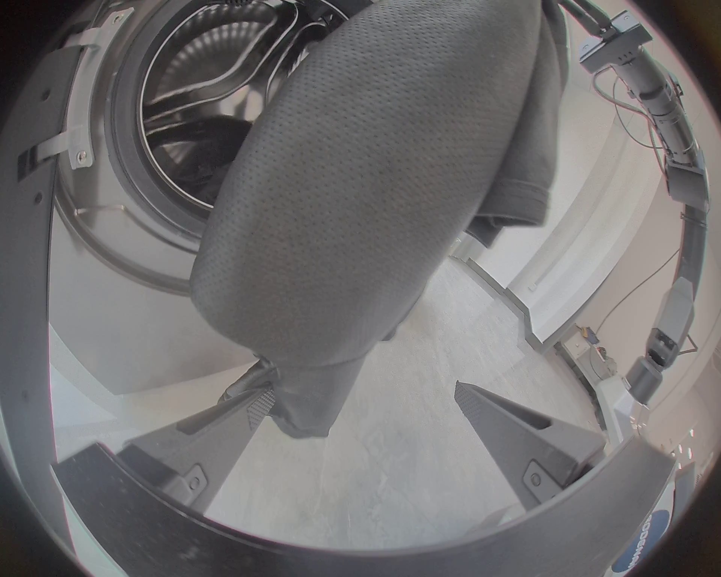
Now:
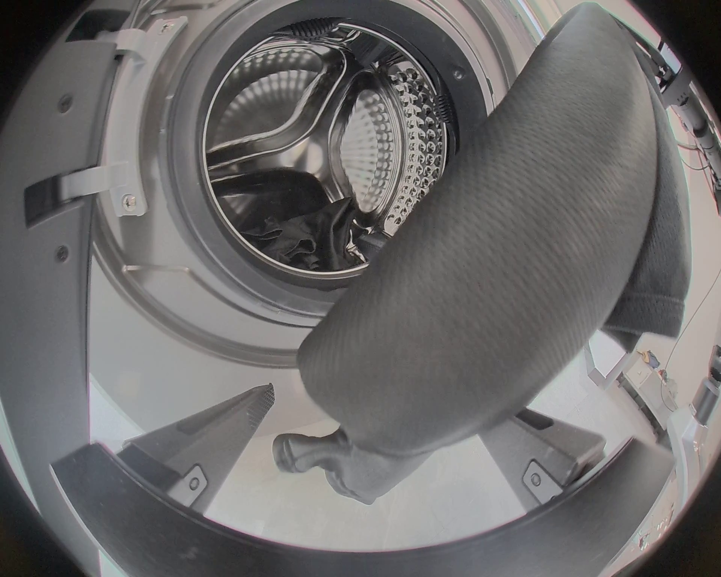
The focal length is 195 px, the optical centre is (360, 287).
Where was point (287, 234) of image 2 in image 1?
[218, 179]
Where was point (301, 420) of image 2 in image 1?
[237, 358]
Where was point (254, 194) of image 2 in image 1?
[194, 142]
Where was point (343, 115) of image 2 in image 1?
[286, 64]
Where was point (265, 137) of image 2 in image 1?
[207, 85]
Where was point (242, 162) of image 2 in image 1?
[184, 110]
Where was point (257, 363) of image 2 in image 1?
[183, 292]
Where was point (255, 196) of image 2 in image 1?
[195, 144]
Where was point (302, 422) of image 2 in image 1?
[238, 360]
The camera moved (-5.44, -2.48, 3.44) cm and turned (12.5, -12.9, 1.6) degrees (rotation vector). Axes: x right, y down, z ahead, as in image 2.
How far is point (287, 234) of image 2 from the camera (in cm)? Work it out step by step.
In image 1: (218, 179)
Lens distortion: too large to triangulate
Depth ≈ 29.5 cm
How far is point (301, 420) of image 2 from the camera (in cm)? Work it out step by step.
In image 1: (237, 358)
Lens distortion: too large to triangulate
Depth ≈ 31.7 cm
